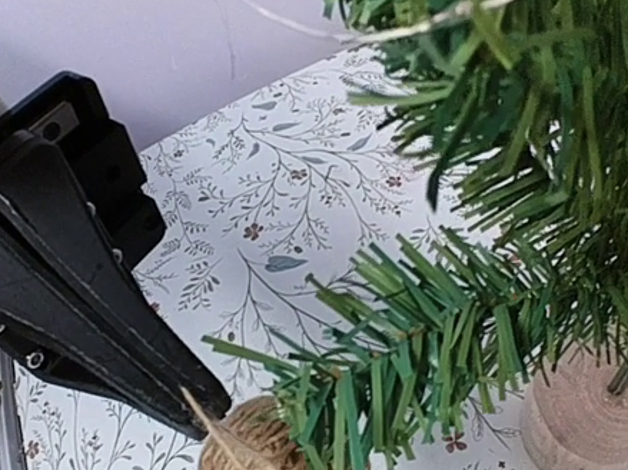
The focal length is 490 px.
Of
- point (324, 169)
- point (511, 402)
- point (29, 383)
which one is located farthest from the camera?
point (324, 169)

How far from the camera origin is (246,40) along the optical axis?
0.61 meters

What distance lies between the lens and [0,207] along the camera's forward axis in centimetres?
10.0

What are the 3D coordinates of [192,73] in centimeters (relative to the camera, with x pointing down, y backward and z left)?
(-21.3, -60.4, 15.8)

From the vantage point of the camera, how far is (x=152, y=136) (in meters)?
0.62

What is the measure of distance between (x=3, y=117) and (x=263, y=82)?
570mm

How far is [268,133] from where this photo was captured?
0.51 meters

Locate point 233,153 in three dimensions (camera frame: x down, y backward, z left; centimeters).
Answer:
(-8.5, -49.9, 8.3)

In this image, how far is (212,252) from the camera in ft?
1.32

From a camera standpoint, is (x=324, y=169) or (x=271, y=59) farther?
(x=271, y=59)

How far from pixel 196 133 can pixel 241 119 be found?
0.179ft

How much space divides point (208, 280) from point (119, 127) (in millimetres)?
247

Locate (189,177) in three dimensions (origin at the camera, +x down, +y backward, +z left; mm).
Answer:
(-60, -490, 128)

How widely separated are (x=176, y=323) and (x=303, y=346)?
0.345 ft

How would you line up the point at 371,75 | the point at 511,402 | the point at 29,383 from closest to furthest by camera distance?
the point at 511,402 < the point at 29,383 < the point at 371,75

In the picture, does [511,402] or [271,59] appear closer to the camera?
[511,402]

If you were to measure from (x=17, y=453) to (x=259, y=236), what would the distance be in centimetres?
26.5

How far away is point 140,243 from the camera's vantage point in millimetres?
165

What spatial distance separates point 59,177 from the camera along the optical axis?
10.5 cm

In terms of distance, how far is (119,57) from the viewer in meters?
0.54

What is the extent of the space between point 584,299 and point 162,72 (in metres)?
0.58

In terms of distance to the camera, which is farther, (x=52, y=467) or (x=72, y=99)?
(x=52, y=467)

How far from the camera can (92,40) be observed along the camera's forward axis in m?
0.52
